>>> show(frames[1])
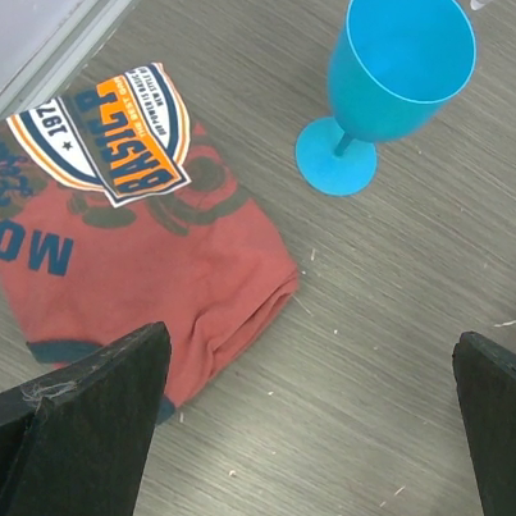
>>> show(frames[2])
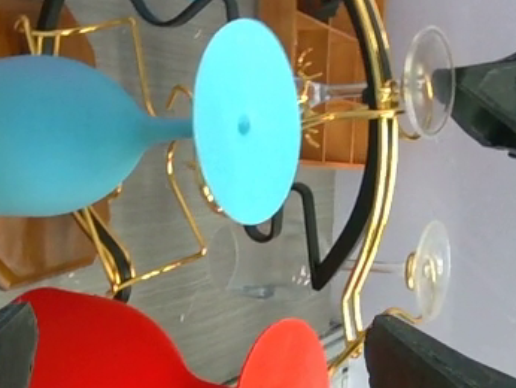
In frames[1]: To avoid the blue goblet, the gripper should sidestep left.
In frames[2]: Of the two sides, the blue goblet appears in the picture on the left.
